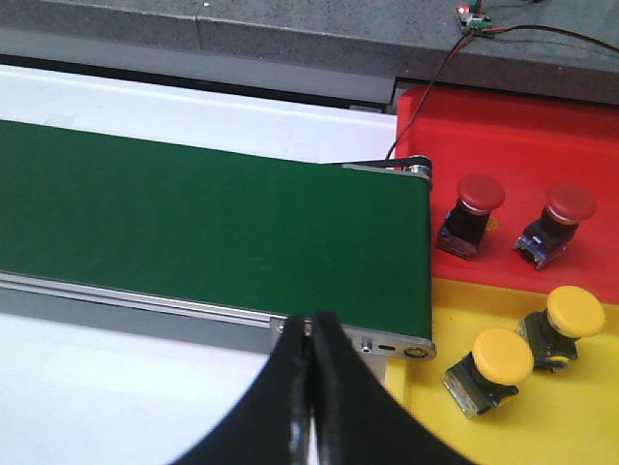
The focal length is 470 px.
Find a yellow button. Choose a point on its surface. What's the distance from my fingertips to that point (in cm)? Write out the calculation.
Where the fingertips would meet: at (315, 351), depth ≈ 11.7 cm
Yellow button: at (501, 354), depth ≈ 30.2 cm
Ahead = object depth − fingertip depth = 30.2 − 11.7 = 18.5 cm
Right of the fingertips ≈ 11.9 cm
Down from the fingertips ≈ 5.1 cm
Total distance = √(ahead² + right² + down²) = √(18.5² + 11.9² + 5.1²) = 22.6 cm
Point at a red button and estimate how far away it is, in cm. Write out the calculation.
Pixel: (480, 191)
Opposite edges: (457, 192), (504, 192)
Span in the image = 504 − 457 = 47 px
Actual span ≈ 3.7 cm
Depth = focal length × actual span / span in the image = 470 × 3.7 / 47 = 37.0 cm
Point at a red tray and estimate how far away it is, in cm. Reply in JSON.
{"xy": [536, 144], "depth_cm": 53.7}
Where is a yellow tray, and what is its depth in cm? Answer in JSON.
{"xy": [562, 420], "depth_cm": 34.9}
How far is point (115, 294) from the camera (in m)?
0.334
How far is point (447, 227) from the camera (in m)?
0.426
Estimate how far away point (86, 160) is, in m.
0.408
